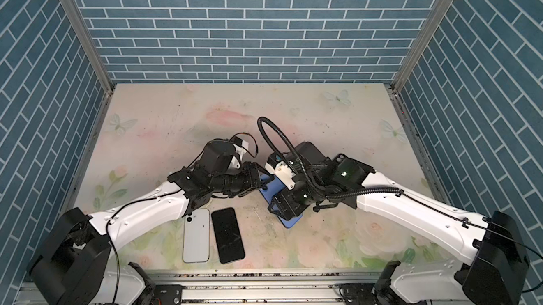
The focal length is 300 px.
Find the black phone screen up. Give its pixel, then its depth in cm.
(225, 223), 89.3 cm
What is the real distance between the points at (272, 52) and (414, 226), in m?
0.79
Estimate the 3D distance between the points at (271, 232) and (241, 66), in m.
0.63
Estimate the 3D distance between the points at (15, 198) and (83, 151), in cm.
34.5
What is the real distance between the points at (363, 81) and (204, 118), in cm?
68.1
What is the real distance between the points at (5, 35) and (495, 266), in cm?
103.4
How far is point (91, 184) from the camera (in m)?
0.96
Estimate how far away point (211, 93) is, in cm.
125.7
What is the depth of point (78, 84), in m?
1.06
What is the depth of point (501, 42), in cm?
77.4
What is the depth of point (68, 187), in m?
1.00
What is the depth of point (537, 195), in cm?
68.1
